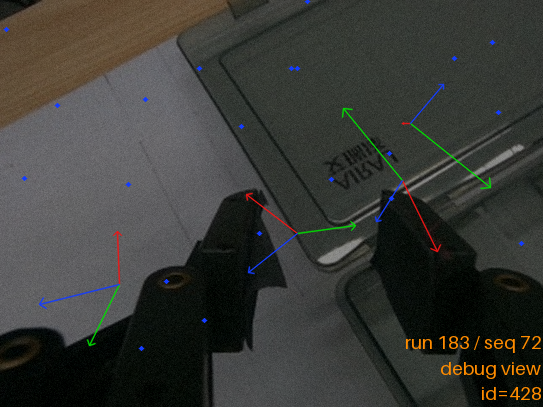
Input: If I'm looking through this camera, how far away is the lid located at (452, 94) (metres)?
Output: ~0.170 m
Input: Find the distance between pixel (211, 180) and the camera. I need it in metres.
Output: ~0.173 m
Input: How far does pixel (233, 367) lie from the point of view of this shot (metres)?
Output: ~0.144 m
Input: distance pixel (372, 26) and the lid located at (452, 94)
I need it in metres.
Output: ~0.055 m
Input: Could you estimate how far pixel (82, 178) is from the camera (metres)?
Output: ~0.182 m
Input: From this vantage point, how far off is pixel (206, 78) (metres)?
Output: ~0.192 m
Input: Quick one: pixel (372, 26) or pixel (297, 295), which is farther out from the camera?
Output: pixel (372, 26)
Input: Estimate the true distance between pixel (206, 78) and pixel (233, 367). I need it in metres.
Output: ~0.138 m
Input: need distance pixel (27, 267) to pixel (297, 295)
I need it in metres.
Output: ~0.123 m
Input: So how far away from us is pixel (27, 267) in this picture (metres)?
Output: ~0.170 m
